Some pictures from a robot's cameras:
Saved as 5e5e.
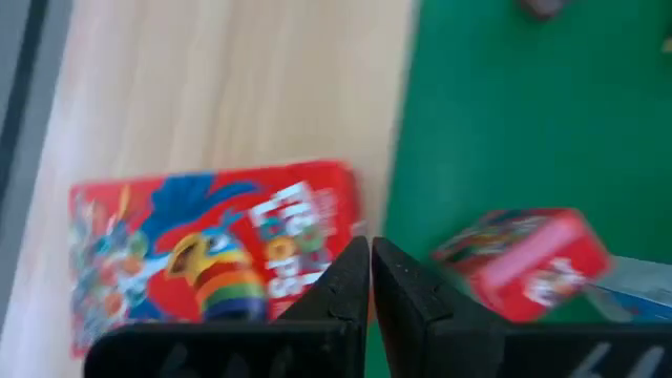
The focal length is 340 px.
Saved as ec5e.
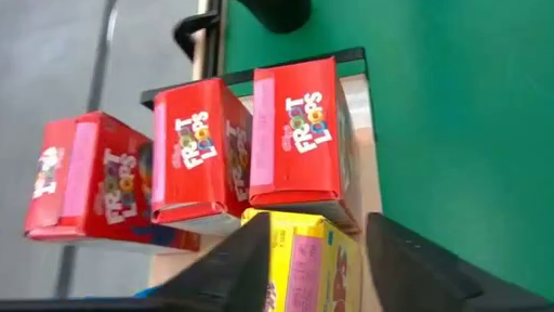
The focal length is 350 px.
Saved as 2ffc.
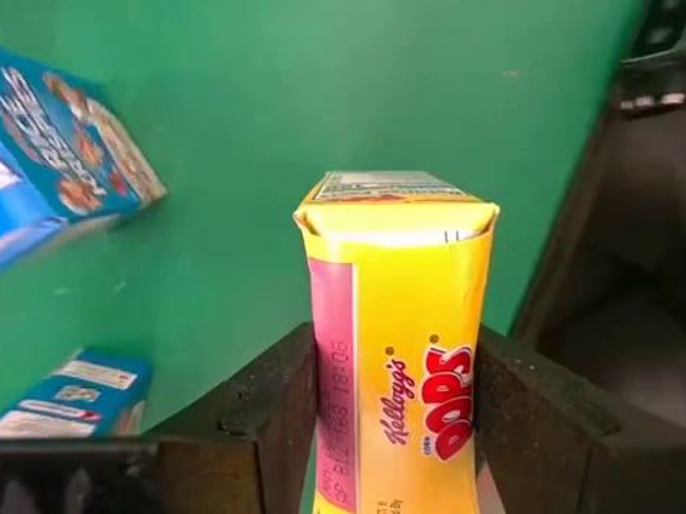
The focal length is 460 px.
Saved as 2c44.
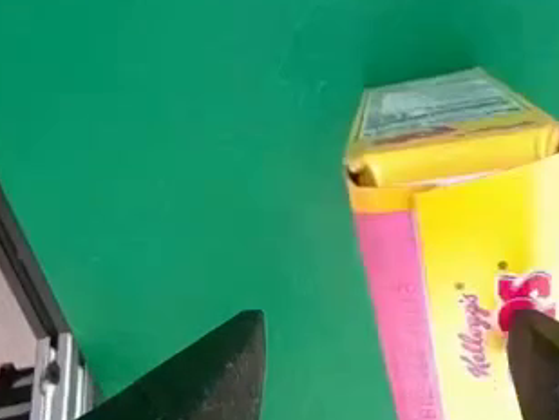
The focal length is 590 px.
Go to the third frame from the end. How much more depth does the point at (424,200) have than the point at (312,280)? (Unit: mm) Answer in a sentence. Behind the point at (312,280), at a greater camera distance, sits the point at (424,200), by 248 mm.
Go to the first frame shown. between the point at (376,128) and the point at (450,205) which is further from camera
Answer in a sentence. Between the point at (376,128) and the point at (450,205), the more distant from the lens is the point at (450,205).
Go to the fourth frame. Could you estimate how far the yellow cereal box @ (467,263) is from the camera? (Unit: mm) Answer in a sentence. Seen from the camera, the yellow cereal box @ (467,263) lies at a depth of 109 mm.
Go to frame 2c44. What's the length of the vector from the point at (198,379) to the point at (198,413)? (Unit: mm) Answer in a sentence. In the real scene, the point at (198,379) and the point at (198,413) are separated by 8 mm, point to point.
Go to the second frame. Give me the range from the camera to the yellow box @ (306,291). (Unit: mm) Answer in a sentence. Relative to the camera, the yellow box @ (306,291) sits at a depth of 136 mm.
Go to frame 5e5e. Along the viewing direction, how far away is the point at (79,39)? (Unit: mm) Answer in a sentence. The image puts the point at (79,39) at a depth of 196 mm.
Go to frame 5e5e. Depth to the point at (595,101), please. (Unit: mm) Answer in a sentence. The camera is separated from the point at (595,101) by 315 mm.
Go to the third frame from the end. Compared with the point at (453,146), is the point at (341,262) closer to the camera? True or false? True.
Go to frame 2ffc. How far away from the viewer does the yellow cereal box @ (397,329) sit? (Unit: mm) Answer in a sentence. The yellow cereal box @ (397,329) sits 89 mm from the camera.
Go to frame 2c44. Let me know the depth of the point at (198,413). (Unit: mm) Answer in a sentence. The depth of the point at (198,413) is 69 mm.
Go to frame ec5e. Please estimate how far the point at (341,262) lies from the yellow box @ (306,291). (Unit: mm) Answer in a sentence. The real-world distance between the point at (341,262) and the yellow box @ (306,291) is approximately 48 mm.
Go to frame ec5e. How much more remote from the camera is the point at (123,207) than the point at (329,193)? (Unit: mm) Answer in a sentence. Seen from the camera, the point at (123,207) lies further off than the point at (329,193) by about 63 mm.
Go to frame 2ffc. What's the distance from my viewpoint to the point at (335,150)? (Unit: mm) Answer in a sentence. Relative to the camera, the point at (335,150) sits at a depth of 269 mm.
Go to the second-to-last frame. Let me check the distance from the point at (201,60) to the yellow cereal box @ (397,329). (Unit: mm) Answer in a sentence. From the point at (201,60) to the yellow cereal box @ (397,329) it is 223 mm.
